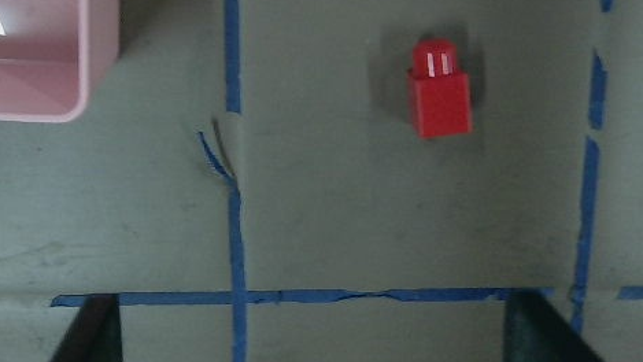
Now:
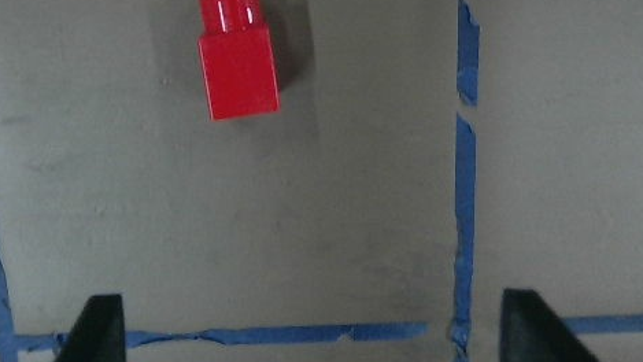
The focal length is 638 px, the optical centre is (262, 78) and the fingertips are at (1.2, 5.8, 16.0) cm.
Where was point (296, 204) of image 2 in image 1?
[464, 199]
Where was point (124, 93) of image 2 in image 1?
[344, 116]
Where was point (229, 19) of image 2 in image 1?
[437, 67]
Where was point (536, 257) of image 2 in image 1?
[637, 240]
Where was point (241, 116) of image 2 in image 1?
[443, 136]
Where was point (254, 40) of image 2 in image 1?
[455, 83]
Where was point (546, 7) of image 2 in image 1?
out of view
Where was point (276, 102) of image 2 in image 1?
[467, 127]
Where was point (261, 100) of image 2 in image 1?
[457, 126]
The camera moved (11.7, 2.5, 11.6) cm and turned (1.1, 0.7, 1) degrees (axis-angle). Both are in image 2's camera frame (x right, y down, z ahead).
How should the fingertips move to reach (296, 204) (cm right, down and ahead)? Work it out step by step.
Match in image 1: (464, 199)
Lens distortion: small
Without the rotation = (464, 199) rotated by (-1.1, -0.7, -1) degrees = (458, 208)
Parallax in x = 458 - 296 = 162 px
Pixels from centre = 458 - 262 = 196 px
Depth = (focal length * move right - pixels from centre * move ahead) / parallax = (638 * 11.7 - 196 * 11.6) / 162 = (7464.6 - 2273.6) / 162 = 5191 / 162 = 32.0 cm
Right of the camera = (x - centre x) * depth / focal length = (296 - 262) * 32.0 / 638 = 1.7 cm
Down from the camera = (y - centre y) * depth / focal length = (204 - 78) * 32.0 / 638 = 6.3 cm
From the fingertips = (right, down, depth) - fingertips = (1.7, 6.3, 32.0) - (1.2, 5.8, 16.0) = (0.5, 0.5, 16.0) cm
Between the fingers? no
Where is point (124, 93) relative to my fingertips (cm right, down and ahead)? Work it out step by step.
Match in image 1: (344, 116)
Lens distortion: small
Without the rotation = (344, 116) rotated by (-1.1, -0.7, -1) degrees = (337, 127)
Parallax in x = 337 - 124 = 213 px
Pixels from centre = 337 - 262 = 75 px
Depth = (focal length * move right - pixels from centre * move ahead) / parallax = (638 * 11.7 - 75 * 11.6) / 213 = (7464.6 - 870) / 213 = 6594.6 / 213 = 31.0 cm
Right of the camera = (x - centre x) * depth / focal length = (124 - 262) * 31.0 / 638 = -6.7 cm
Down from the camera = (y - centre y) * depth / focal length = (93 - 78) * 31.0 / 638 = 0.7 cm
From the fingertips = (right, down, depth) - fingertips = (-6.7, 0.7, 31.0) - (1.2, 5.8, 16.0) = (-7.9, -5.1, 15.0) cm
Between the fingers? no
